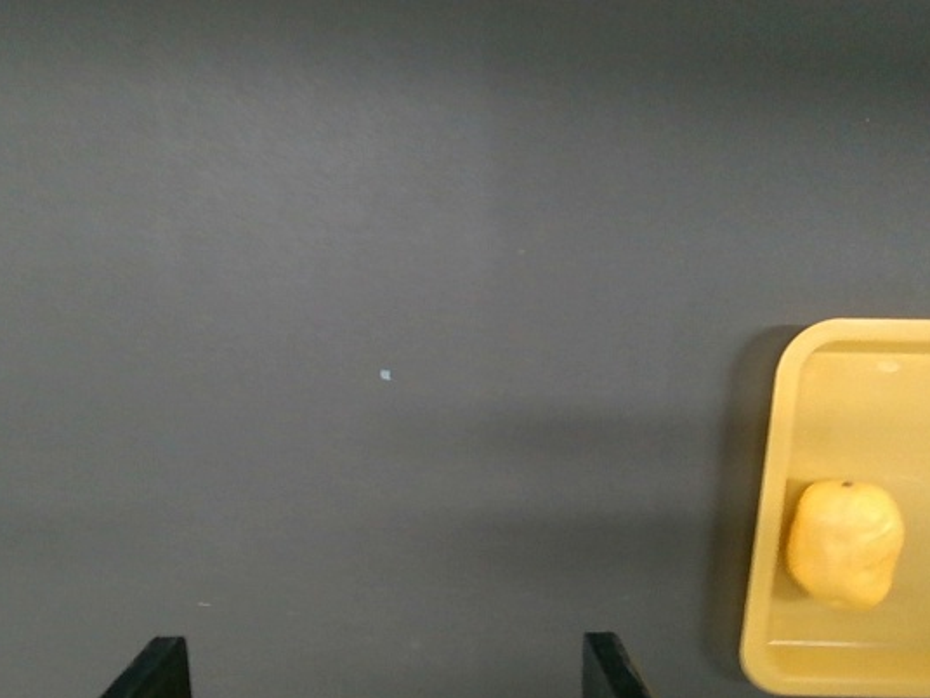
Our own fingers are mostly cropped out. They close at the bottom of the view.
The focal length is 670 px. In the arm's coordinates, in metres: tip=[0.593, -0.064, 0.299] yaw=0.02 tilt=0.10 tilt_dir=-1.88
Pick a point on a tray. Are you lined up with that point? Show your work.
Tray: pixel (878, 395)
Spot straight below the gripper: (429, 435)
Gap right in the image ≈ 0.299 m
Gap up in the image ≈ 0.023 m
Image right, in the arm's axes = (cos(yaw), sin(yaw)) = (cos(0.02), sin(0.02)) = (1.000, 0.020)
Image up, in the arm's axes = (-sin(yaw), cos(yaw)) = (-0.020, 1.000)
Move = gap right · image right + gap up · image up = 0.299 · (1.000, 0.020) + 0.023 · (-0.020, 1.000) = (0.299, 0.029) m
Target = tip + move = (0.593, -0.064) + (0.299, 0.029) = (0.892, -0.035) m
Length of the move = √(0.299² + 0.029²) = 0.300 m
Lined up (within 0.02 m)? 0.300 ≥ 0.02, so no
